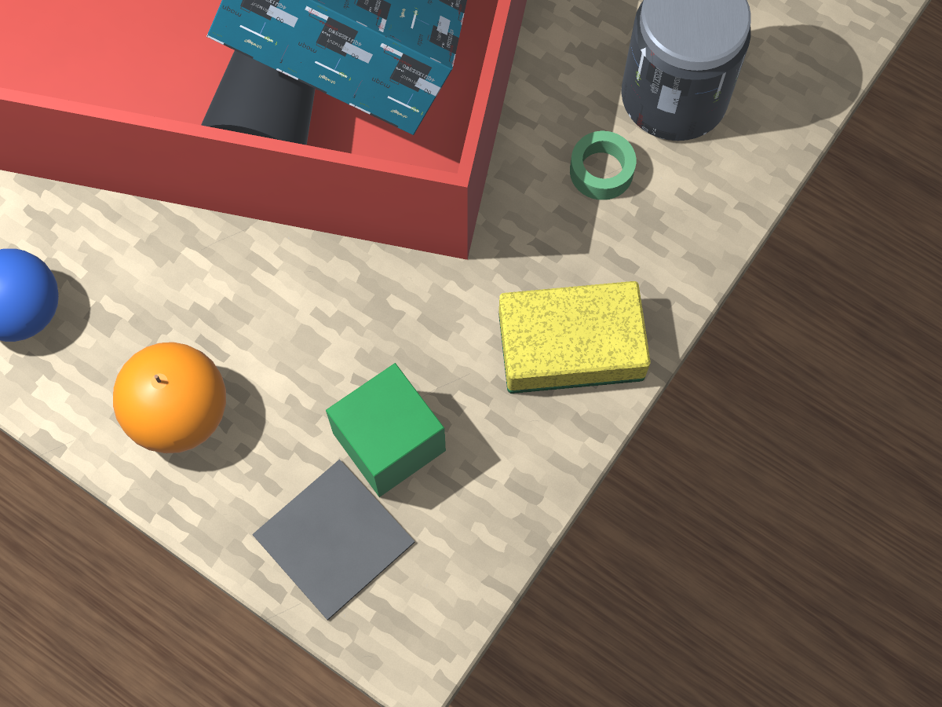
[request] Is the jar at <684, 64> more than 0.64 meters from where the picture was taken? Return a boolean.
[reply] true
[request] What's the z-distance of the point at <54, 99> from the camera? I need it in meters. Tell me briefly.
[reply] Depth: 0.959 meters.
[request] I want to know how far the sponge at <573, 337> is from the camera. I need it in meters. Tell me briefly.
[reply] Around 0.990 meters.
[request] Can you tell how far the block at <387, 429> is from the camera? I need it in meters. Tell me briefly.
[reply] 0.944 meters from the camera.
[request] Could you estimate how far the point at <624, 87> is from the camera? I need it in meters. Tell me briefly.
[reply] It's 1.073 meters away.
